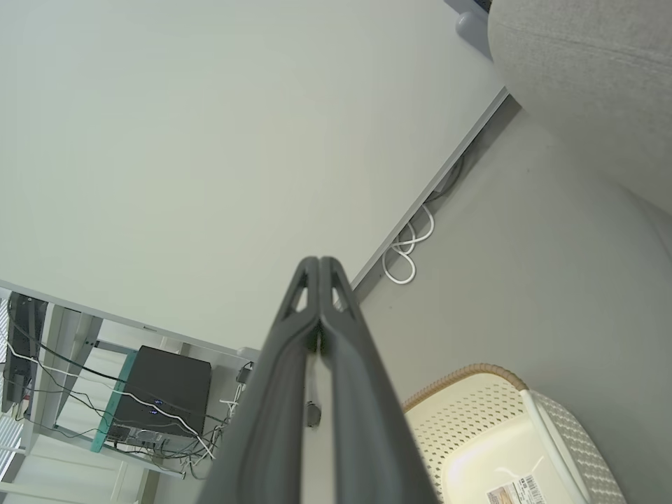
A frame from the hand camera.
In this image, the depth of the surface at (288, 169) is roughly seventy-one centimetres.
Depth-wise, of the surface at (123, 437) and the black box located at (168, 393), the nearer is the surface at (123, 437).
From the surface at (21, 75) to the surface at (610, 433) it is one hundred two centimetres.
Comparing the surface at (473, 193) and the surface at (130, 152), the more distant object is the surface at (473, 193).
The depth of the surface at (21, 75) is fifty-four centimetres.
Between the surface at (487, 66) and the surface at (610, 433), the one that comes first in depth is the surface at (610, 433).
